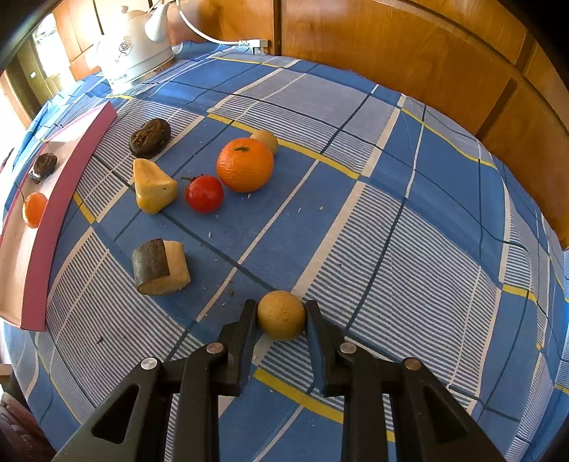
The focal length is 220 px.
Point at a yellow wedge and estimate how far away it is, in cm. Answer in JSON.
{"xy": [154, 187], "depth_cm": 12.1}
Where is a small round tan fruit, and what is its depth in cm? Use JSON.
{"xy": [281, 315], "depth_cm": 10.4}
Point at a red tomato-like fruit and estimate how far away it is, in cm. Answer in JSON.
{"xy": [203, 194], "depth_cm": 13.3}
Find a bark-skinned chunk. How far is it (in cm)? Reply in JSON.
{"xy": [160, 267], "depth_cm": 10.1}
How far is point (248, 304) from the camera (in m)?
0.113
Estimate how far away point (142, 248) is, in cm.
10.3
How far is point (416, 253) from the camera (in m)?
0.137
